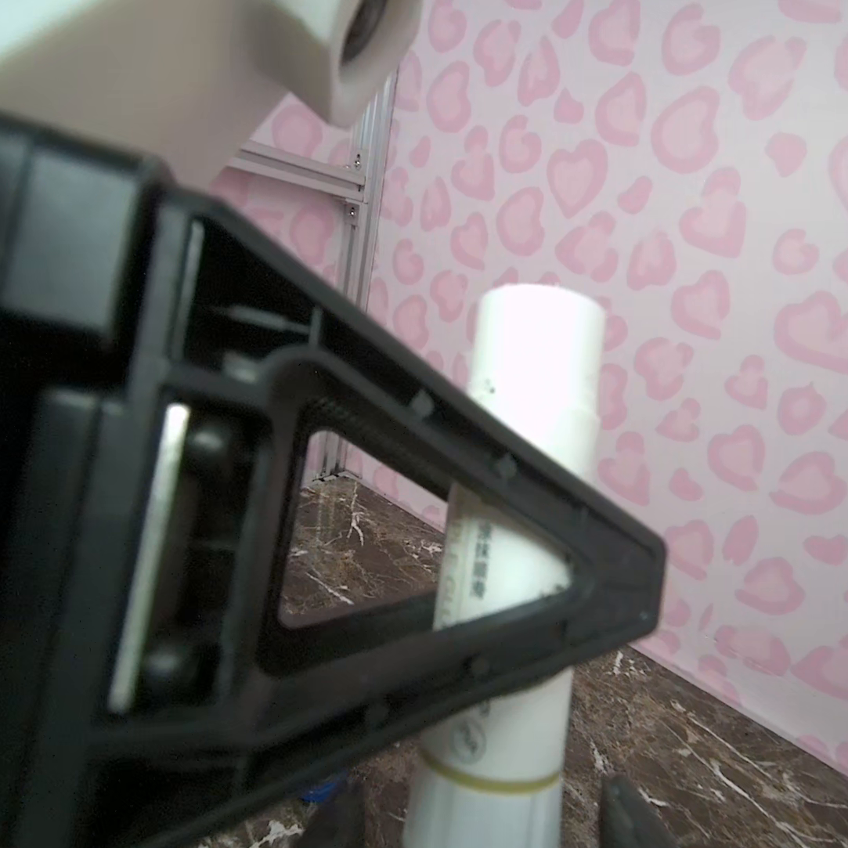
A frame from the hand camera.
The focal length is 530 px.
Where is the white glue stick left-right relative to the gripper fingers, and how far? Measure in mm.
1 mm right
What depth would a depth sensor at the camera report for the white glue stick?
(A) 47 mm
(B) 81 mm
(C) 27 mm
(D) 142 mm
B
